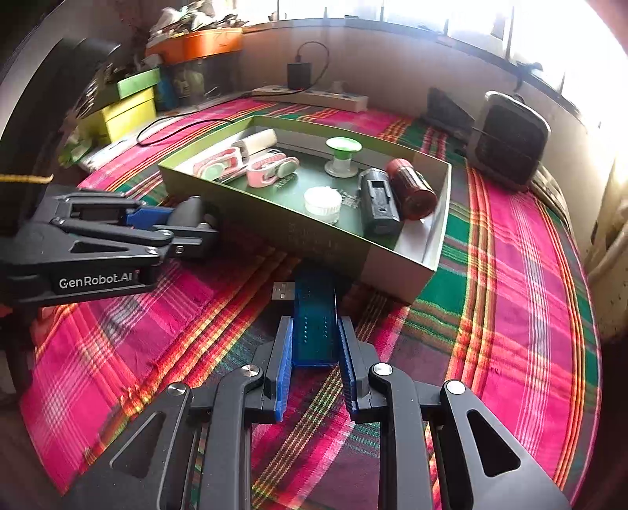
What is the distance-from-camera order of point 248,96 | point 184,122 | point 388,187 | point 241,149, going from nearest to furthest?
point 388,187, point 241,149, point 184,122, point 248,96

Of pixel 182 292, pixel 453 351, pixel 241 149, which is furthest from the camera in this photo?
pixel 241 149

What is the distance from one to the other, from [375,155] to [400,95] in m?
0.34

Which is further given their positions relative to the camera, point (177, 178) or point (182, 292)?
point (177, 178)

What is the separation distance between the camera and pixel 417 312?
138mm

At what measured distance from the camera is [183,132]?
1.090ft

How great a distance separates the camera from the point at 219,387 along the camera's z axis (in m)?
0.07

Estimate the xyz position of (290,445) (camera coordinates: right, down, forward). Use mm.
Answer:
(-11, 86, 91)

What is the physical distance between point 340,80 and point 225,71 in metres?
0.35

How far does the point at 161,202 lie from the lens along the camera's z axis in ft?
0.66

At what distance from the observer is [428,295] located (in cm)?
14.6

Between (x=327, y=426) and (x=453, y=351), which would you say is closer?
(x=327, y=426)

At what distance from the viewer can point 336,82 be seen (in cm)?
41.3

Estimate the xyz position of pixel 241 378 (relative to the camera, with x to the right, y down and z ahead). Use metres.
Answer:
(-0.025, 0.040, 0.074)

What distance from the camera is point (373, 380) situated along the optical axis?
0.07m

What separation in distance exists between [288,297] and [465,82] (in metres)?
0.54

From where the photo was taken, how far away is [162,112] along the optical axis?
0.47 metres

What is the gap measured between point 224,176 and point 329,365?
0.18 meters

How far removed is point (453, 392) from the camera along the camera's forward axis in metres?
0.06

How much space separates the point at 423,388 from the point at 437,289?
0.10m

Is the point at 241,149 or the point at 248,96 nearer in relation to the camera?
the point at 241,149

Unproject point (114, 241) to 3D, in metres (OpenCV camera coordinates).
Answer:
(-0.090, -0.010, 0.082)

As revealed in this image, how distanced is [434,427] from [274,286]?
0.349ft
